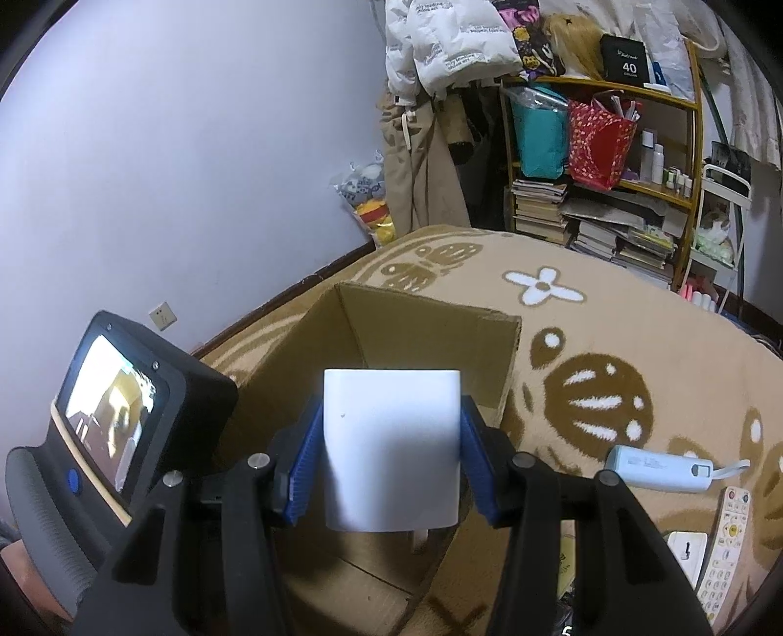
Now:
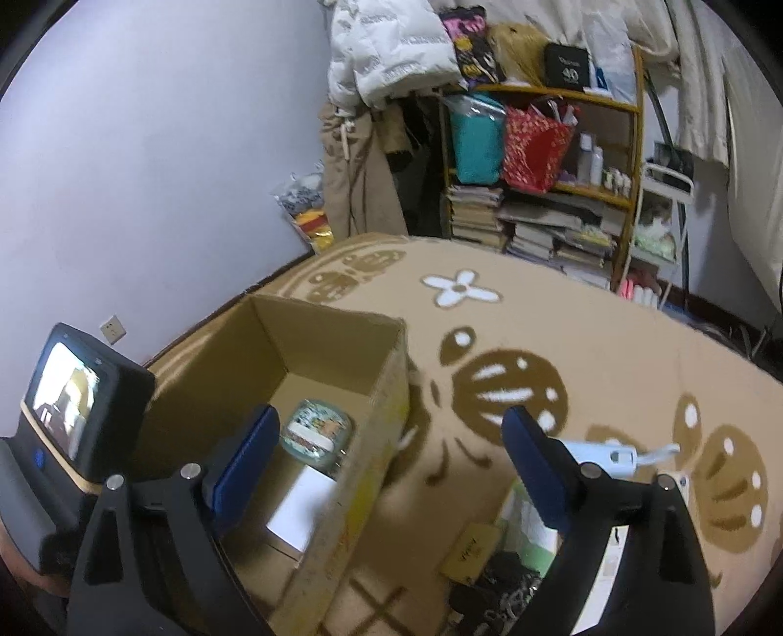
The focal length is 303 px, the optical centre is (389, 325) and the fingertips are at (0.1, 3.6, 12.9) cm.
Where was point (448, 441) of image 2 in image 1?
[540, 449]
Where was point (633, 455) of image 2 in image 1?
[710, 469]
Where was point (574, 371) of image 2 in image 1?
[658, 380]
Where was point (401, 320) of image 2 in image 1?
[517, 317]
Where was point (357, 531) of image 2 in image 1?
[447, 545]
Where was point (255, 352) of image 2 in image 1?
[337, 344]
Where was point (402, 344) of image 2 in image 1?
[518, 343]
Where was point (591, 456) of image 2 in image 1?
[669, 468]
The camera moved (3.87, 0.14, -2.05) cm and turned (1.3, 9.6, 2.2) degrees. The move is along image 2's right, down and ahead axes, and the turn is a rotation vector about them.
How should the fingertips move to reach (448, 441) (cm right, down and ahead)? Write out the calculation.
In image 1: (540, 449)
Lens distortion: too large to triangulate
Depth ~ 24.3 cm
Right of the camera ~ 5.0 cm
Down from the camera ~ 9.9 cm
From the fingertips = (right, down, depth) - fingertips = (5.0, 9.9, 24.3) - (0.1, 3.6, 12.9) = (4.9, 6.3, 11.4) cm
If I closed now, would that point be between the fingertips? no
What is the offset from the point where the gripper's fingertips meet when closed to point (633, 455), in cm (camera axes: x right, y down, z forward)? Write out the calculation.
In image 1: (710, 469)
Lens distortion: too large to triangulate
Depth ~ 17.0 cm
Right of the camera ~ 20.0 cm
Down from the camera ~ 10.7 cm
From the fingertips = (right, down, depth) - fingertips = (20.0, 10.7, 17.0) - (0.1, 3.6, 12.9) = (19.9, 7.1, 4.1) cm
If I closed now, would that point be between the fingertips? no
